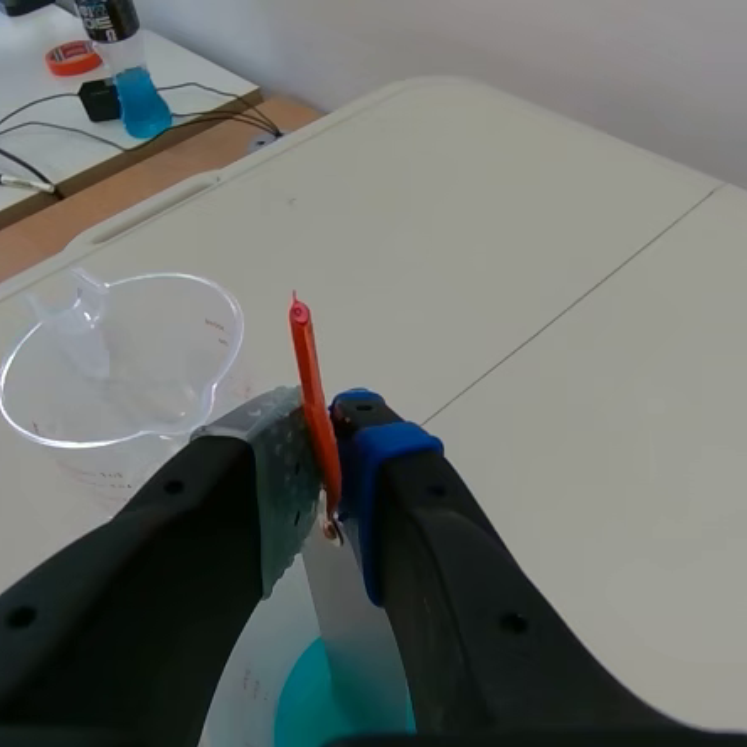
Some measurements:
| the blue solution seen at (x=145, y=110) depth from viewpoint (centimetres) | 92.9 |
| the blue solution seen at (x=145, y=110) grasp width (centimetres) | 5.7 |
